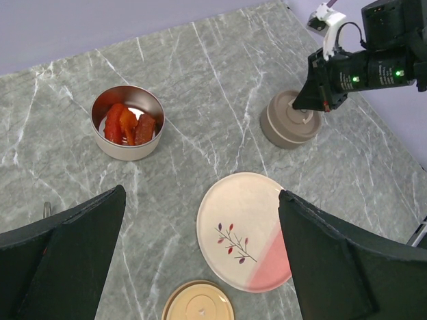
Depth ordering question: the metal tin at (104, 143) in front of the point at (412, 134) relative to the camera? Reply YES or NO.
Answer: YES.
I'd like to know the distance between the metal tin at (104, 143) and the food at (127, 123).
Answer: 55 mm.
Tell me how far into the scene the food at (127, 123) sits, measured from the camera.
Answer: 450 mm.
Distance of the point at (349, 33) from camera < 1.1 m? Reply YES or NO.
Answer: YES.
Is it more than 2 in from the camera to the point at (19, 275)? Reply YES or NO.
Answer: YES.
